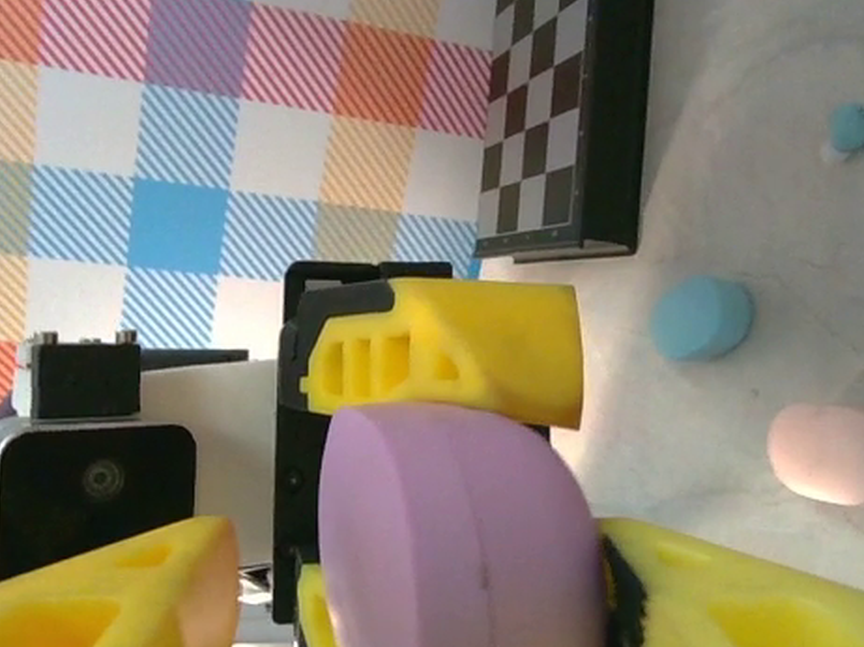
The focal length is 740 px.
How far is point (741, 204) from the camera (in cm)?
40.0
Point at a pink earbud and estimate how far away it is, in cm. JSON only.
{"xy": [844, 453], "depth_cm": 29.4}
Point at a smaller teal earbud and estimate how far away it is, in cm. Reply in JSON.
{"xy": [848, 126], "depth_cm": 32.7}
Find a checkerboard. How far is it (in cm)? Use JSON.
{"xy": [567, 32], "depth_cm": 52.3}
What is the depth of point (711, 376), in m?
0.409
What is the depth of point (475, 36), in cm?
72.4
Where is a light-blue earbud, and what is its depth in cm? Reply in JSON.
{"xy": [700, 318], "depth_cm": 38.8}
